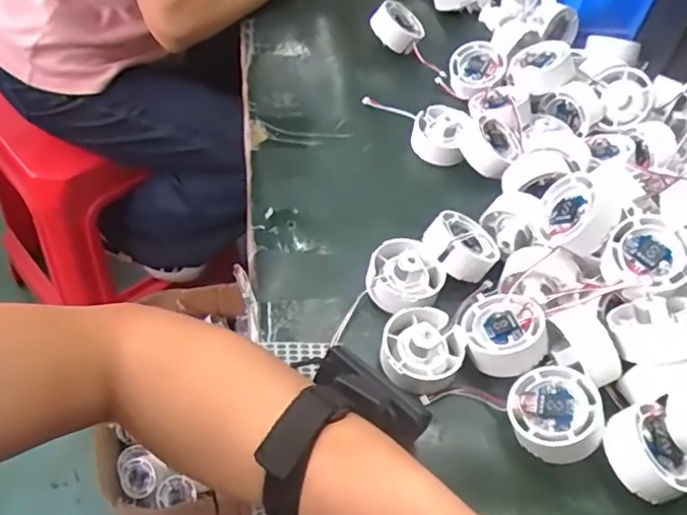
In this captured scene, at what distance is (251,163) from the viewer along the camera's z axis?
52.5 cm

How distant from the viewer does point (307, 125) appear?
1.833 feet

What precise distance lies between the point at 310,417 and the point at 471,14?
571 millimetres

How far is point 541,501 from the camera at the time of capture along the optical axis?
1.186 ft

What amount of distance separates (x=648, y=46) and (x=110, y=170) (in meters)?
0.746

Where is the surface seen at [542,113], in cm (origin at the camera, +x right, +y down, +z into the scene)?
(18.8, -13.7, 57.2)

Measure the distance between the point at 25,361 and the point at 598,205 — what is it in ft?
1.168

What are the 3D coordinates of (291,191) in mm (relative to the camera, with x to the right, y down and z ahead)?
(-42, -54, 495)

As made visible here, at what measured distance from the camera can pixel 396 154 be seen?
54.8cm

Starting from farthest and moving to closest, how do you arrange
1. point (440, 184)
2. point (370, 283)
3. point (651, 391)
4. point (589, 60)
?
1. point (589, 60)
2. point (440, 184)
3. point (370, 283)
4. point (651, 391)

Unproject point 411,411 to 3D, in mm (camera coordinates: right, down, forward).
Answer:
(38, 87, 341)

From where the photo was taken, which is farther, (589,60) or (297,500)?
(589,60)

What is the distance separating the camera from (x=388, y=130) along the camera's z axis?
56.0 centimetres

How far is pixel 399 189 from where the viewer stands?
0.528 metres

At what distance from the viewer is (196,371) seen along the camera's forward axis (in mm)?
338

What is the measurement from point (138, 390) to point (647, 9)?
2.086ft

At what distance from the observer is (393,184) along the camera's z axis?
530mm

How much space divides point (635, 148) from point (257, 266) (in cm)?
34.3

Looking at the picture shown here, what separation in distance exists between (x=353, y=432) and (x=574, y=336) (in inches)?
7.13

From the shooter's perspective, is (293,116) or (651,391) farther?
(293,116)

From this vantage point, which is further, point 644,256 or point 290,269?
point 290,269

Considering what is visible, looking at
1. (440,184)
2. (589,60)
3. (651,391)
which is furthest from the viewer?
(589,60)

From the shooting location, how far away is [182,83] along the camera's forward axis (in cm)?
82.3
